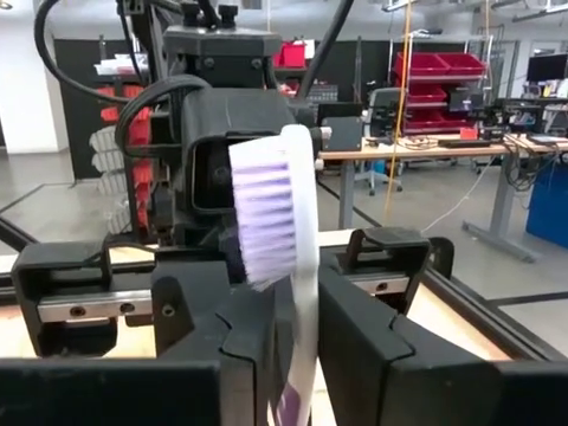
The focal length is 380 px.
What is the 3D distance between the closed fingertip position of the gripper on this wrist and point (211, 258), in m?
0.072

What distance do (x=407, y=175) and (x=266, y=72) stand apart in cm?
500.8

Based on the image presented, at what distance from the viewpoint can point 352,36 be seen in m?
4.996

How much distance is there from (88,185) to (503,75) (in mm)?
5379

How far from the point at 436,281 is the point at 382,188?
393.4cm

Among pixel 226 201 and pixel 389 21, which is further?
pixel 389 21

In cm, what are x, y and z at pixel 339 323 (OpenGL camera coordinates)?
(1.1, -2.3, -7.9)

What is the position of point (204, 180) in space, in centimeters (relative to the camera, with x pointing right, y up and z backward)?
(-3.5, 1.4, -16.3)

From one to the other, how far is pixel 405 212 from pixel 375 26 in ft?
9.185

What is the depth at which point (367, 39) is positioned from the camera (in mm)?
4915

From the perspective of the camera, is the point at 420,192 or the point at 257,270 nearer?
the point at 257,270

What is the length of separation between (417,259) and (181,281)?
0.112 metres

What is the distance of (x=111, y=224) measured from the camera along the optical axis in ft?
8.798

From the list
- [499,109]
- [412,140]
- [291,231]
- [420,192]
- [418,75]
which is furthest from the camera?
[418,75]

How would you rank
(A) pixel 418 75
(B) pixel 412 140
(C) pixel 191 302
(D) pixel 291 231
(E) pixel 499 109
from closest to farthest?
1. (D) pixel 291 231
2. (C) pixel 191 302
3. (B) pixel 412 140
4. (E) pixel 499 109
5. (A) pixel 418 75

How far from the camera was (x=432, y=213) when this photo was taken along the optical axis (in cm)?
355.2

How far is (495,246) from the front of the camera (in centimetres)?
293.5

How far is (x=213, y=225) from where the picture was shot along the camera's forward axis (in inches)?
7.04

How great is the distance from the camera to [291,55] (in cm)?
218.4

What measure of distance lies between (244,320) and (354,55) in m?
5.294

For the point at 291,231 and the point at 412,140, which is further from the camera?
the point at 412,140

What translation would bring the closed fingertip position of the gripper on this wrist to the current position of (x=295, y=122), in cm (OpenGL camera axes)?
(0.2, 5.5, -4.4)

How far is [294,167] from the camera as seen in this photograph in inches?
3.39

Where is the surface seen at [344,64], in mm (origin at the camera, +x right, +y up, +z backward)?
(760, 1879, -4888)

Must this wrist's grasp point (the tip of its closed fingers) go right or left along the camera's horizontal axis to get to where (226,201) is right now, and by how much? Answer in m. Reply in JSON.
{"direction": "left", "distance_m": 0.028}

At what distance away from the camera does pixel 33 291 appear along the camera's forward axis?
0.473ft

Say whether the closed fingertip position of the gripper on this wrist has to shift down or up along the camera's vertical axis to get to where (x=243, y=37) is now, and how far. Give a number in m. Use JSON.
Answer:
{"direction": "up", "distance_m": 0.110}
